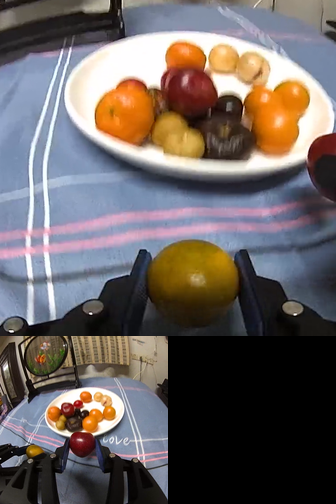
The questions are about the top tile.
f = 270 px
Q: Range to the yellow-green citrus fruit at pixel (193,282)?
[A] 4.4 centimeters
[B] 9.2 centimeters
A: [B] 9.2 centimeters
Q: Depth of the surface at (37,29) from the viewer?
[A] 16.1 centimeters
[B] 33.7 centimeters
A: [B] 33.7 centimeters
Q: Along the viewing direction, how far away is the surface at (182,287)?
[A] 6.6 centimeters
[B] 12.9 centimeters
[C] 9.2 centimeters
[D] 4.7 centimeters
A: [C] 9.2 centimeters
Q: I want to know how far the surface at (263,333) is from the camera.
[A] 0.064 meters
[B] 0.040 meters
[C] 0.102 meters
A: [A] 0.064 meters
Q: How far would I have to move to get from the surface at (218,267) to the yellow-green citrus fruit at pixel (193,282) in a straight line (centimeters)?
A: 1.1 centimeters
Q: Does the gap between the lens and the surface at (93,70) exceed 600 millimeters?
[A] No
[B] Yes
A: [A] No
